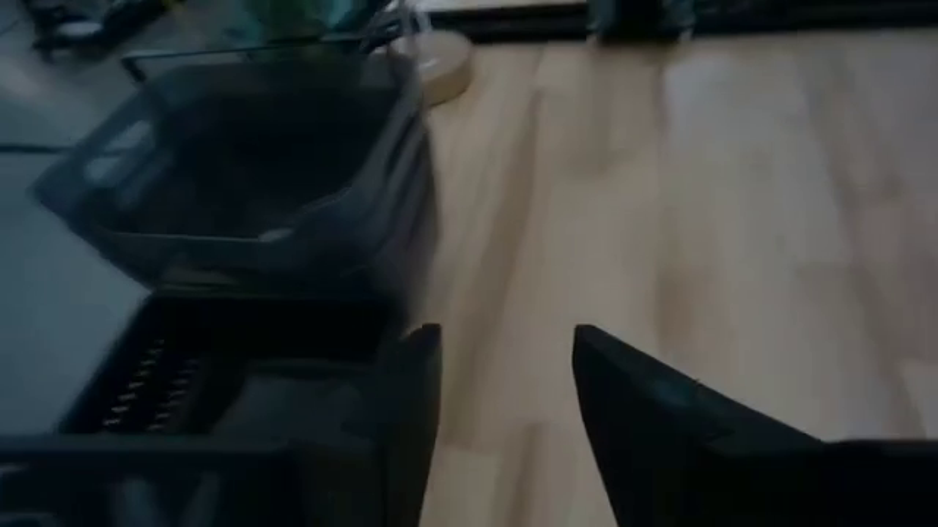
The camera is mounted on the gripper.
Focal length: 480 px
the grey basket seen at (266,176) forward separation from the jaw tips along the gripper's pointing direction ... 32.0 centimeters
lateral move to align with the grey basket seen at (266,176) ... 19.3 centimeters left
